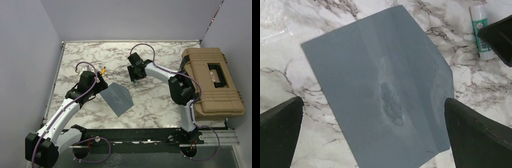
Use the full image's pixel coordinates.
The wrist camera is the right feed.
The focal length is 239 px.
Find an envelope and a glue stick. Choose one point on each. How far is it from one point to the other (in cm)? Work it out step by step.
Envelope: pixel (376, 100), depth ≈ 29.5 cm
Glue stick: pixel (479, 17), depth ≈ 35.3 cm
Difference across the image ≈ 19.2 cm
Depth difference = 35.3 - 29.5 = 5.8 cm
Straight-line distance = sqrt(difference across the image^2 + depth difference^2) = sqrt(19.2^2 + 5.8^2) = 20.1 cm
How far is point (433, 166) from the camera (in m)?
0.351
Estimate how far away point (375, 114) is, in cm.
29.7
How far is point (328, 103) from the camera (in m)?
0.271
